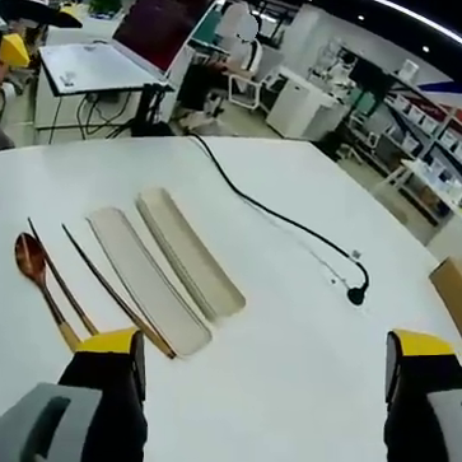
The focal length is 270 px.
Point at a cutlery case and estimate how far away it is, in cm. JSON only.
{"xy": [172, 259], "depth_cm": 34.7}
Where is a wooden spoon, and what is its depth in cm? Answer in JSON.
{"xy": [40, 276], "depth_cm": 22.6}
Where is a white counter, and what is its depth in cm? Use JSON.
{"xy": [259, 428], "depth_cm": 22.7}
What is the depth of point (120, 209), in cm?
37.3
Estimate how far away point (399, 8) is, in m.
3.000
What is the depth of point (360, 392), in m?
0.312
